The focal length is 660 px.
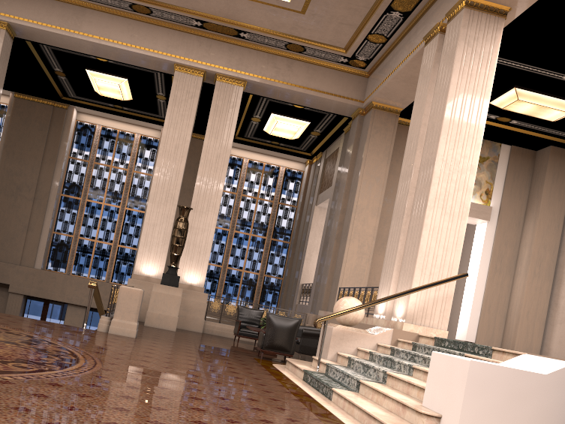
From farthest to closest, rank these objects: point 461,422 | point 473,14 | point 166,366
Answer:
point 473,14, point 166,366, point 461,422

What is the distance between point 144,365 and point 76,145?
17.4m

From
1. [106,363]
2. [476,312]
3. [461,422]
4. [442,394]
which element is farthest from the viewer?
[476,312]

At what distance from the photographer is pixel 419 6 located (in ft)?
44.0

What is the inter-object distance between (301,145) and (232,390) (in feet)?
54.7

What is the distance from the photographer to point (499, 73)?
45.8ft

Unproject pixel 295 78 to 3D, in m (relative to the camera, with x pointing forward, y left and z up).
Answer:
(16.96, -0.31, 3.30)

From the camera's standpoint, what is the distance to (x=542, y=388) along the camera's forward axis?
5323 millimetres

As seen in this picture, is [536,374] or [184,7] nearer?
[536,374]

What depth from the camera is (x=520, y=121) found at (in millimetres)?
16406

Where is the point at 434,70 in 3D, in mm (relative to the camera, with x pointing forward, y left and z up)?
(11891, -2648, 2430)

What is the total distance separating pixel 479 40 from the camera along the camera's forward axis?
10.9 meters

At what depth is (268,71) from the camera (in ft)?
55.3

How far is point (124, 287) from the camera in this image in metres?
10.7

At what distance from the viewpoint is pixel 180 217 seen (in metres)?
14.9

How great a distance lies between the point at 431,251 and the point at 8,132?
55.6ft

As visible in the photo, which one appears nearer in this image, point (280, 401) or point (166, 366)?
point (280, 401)

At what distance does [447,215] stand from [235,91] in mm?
7973

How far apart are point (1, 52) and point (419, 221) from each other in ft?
36.6

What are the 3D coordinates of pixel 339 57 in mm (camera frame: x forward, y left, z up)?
(16640, -1383, 3731)

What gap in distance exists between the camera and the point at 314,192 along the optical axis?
22324 millimetres

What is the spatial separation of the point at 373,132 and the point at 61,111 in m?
11.6

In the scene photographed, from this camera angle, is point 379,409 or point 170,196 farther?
point 170,196
